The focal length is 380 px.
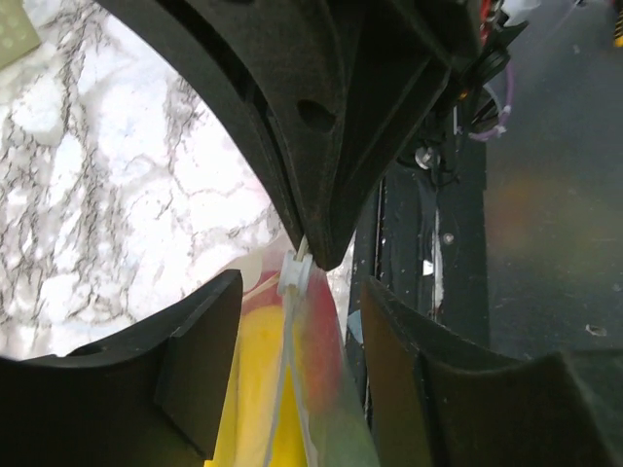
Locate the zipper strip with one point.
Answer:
(289, 336)

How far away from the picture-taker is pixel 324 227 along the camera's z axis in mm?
118

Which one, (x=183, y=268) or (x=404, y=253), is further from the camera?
(x=404, y=253)

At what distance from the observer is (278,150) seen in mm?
100

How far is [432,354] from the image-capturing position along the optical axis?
0.07m

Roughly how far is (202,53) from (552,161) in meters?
0.53

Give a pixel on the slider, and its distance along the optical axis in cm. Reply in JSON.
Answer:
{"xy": [295, 275], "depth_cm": 12.9}

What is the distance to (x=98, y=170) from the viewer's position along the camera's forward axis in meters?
0.37

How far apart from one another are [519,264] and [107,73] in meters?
0.49

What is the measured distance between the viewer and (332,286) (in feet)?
1.24

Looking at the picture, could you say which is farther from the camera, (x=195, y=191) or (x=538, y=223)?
(x=538, y=223)

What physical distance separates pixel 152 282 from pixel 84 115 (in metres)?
0.19

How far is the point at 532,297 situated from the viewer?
1.381ft

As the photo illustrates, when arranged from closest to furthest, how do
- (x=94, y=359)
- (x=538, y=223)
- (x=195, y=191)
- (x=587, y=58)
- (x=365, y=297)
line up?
(x=94, y=359)
(x=365, y=297)
(x=195, y=191)
(x=538, y=223)
(x=587, y=58)

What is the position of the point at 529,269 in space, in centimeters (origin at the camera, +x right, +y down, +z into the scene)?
(24.4, 3.6, 43.0)

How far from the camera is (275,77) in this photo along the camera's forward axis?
2.75 inches

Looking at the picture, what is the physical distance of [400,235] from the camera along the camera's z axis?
0.41 m

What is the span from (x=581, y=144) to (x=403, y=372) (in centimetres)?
57.8

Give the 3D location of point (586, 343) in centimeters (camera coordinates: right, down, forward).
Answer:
(30.1, 11.7, 41.7)
